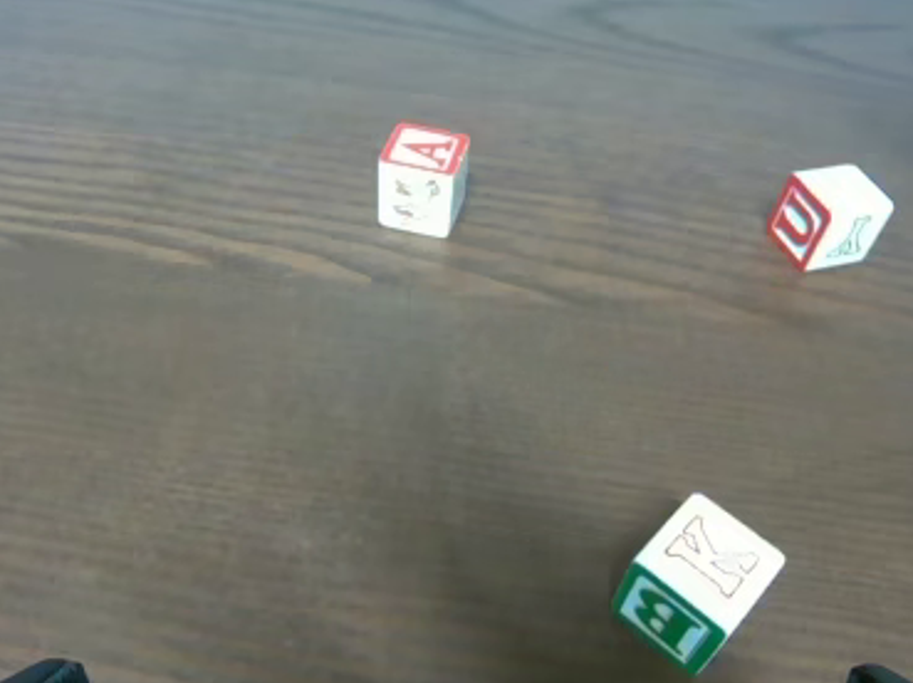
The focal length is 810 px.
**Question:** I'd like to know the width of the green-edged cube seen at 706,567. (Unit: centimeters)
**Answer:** 2.9

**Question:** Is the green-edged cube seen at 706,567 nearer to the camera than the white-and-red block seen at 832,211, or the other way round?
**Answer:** green-edged cube

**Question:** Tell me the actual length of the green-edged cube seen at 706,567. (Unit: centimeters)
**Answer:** 4.1

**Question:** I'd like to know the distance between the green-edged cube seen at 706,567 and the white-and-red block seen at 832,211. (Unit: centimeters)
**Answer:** 17.7

